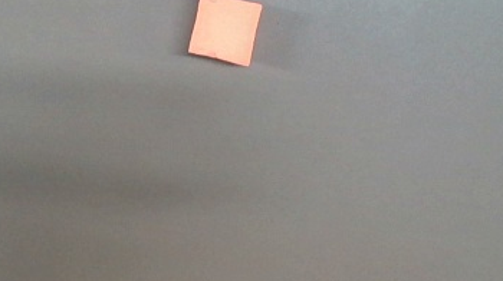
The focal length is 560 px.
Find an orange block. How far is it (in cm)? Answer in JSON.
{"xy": [224, 20], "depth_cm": 57.0}
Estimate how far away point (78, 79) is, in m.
0.609
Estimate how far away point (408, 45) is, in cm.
57.7
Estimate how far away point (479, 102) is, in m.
0.591
